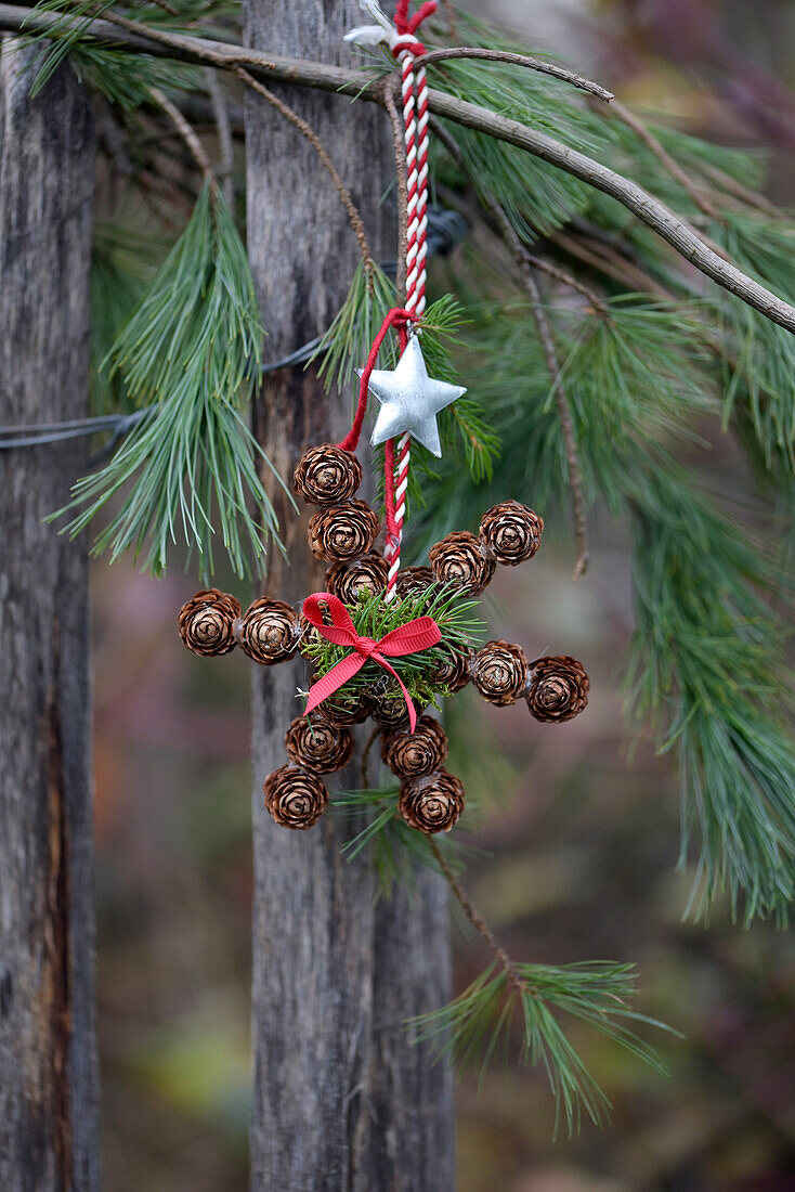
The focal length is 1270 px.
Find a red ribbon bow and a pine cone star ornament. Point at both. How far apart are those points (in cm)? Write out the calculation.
Red ribbon bow: at (364, 647), depth: about 40.6 cm
Pine cone star ornament: at (387, 651), depth: about 40.6 cm
Offset in the image plane: about 0.7 cm
Depth offset = 40.6 - 40.6 = 0.0 cm
Total distance = sqrt(offset in the image plane^2 + depth offset^2) = sqrt(0.7^2 + 0.0^2) = 0.7 cm
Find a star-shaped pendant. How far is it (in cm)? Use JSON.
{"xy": [411, 400], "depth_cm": 41.2}
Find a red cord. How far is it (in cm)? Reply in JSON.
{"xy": [367, 372], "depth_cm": 41.5}
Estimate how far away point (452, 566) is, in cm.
41.6
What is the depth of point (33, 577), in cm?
53.7
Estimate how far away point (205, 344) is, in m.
0.462
